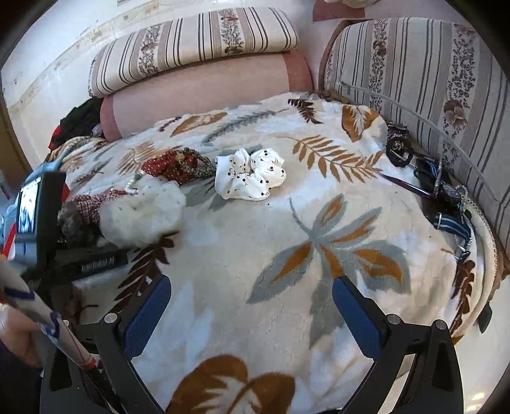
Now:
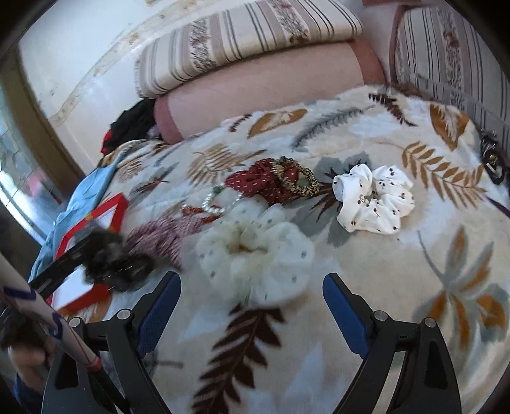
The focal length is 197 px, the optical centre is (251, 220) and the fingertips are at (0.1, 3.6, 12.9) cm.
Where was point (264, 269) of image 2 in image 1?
[150, 215]
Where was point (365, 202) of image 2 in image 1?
[236, 174]
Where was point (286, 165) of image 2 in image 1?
[187, 154]
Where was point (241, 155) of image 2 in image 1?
[161, 150]
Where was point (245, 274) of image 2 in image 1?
[138, 220]
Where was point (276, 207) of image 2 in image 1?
[171, 182]
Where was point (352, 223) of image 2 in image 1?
[228, 192]
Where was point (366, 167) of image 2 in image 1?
[244, 151]
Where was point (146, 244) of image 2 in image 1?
[80, 208]
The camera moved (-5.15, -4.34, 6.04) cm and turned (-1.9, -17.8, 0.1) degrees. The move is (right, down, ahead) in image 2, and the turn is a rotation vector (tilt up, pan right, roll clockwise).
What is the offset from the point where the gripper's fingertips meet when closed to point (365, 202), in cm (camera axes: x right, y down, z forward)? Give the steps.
Match in image 1: (236, 174)
Lens distortion: too large to triangulate
Depth by eye ≈ 15.6 cm
Right of the camera ≈ 10.3 cm
Down from the camera ≈ -1.7 cm
From the fingertips = (right, down, depth) - fingertips = (10.3, -1.7, 15.6) - (0.1, 3.6, 12.9) = (10.2, -5.3, 2.7) cm
If I closed now, would that point be between the fingertips? no
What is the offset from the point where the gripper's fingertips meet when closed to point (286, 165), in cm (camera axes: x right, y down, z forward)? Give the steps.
Match in image 1: (187, 154)
Lens distortion: too large to triangulate
Depth by eye ≈ 22.9 cm
Right of the camera ≈ 4.2 cm
Down from the camera ≈ -6.7 cm
From the fingertips = (right, down, depth) - fingertips = (4.2, -6.7, 22.9) - (0.1, 3.6, 12.9) = (4.1, -10.3, 10.0) cm
If I closed now, would that point be between the fingertips? no
